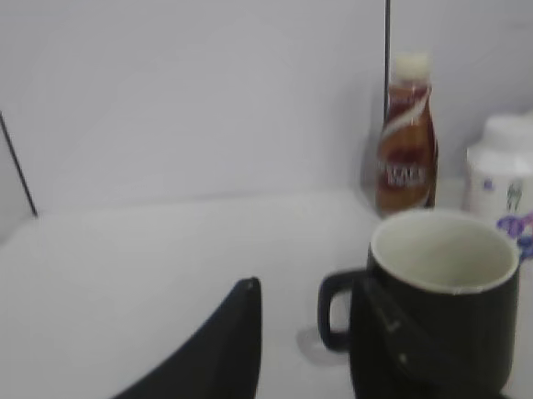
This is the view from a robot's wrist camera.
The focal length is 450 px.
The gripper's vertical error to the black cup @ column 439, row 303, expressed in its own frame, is 2.3 in down.
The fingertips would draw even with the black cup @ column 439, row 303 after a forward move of 3.7 in.
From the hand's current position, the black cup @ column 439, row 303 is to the right.
